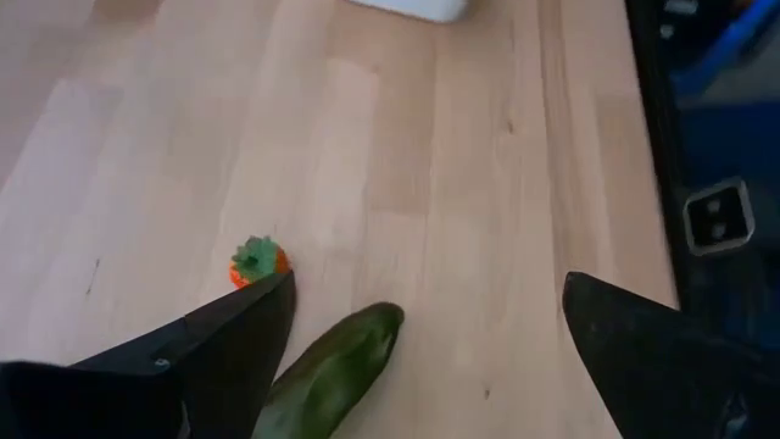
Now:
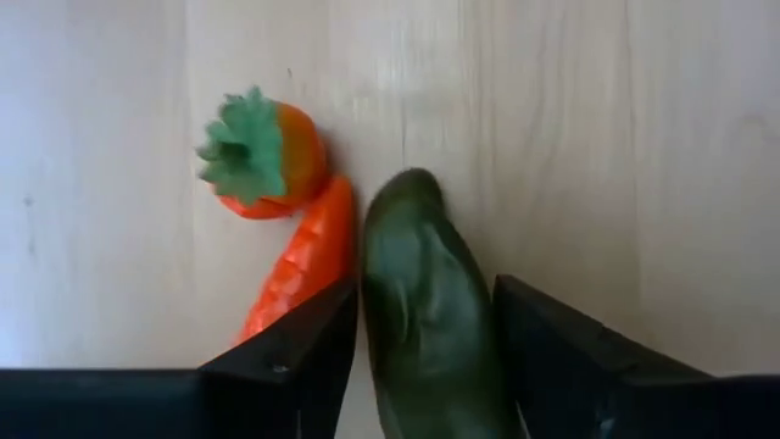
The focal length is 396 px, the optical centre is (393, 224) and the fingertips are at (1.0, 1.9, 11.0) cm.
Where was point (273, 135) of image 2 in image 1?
[271, 257]
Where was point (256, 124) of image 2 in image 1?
[264, 251]
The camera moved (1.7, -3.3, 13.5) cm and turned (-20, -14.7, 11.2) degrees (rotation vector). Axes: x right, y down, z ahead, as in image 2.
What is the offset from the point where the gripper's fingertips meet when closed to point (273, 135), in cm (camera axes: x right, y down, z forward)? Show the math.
Same point in image 1: (271, 257)
Lens distortion: small
Without the rotation = (271, 257) rotated by (20, 14.7, -11.2) degrees = (370, 131)
Parallax in x = 370 - 273 = 97 px
Pixels from centre = 370 - 393 = -23 px
Depth = (focal length * move right - pixels from centre * move ahead) / parallax = (396 * 1.7 - (-23) * 13.5) / 97 = (673.2 - (-310.5)) / 97 = 983.7 / 97 = 10.1 cm
Right of the camera = (x - centre x) * depth / focal length = (273 - 393) * 10.1 / 396 = -3.1 cm
Down from the camera = (y - centre y) * depth / focal length = (135 - 224) * 10.1 / 396 = -2.3 cm
Offset = (right, down, depth) - fingertips = (-3.1, -2.3, 10.1) - (1.0, 1.9, 11.0) = (-4.1, -4.2, -0.9) cm
Is that point where the fingertips would close? no
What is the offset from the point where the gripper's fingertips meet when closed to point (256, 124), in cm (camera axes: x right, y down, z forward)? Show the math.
Same point in image 1: (264, 251)
Lens distortion: small
Without the rotation = (264, 251) rotated by (20, 14.7, -11.2) degrees = (362, 127)
Parallax in x = 362 - 256 = 106 px
Pixels from centre = 362 - 393 = -31 px
Depth = (focal length * move right - pixels from centre * move ahead) / parallax = (396 * 1.7 - (-31) * 13.5) / 106 = (673.2 - (-418.5)) / 106 = 1091.7 / 106 = 10.3 cm
Right of the camera = (x - centre x) * depth / focal length = (256 - 393) * 10.3 / 396 = -3.6 cm
Down from the camera = (y - centre y) * depth / focal length = (124 - 224) * 10.3 / 396 = -2.6 cm
Offset = (right, down, depth) - fingertips = (-3.6, -2.6, 10.3) - (1.0, 1.9, 11.0) = (-4.6, -4.5, -0.7) cm
Is that point where the fingertips would close? no
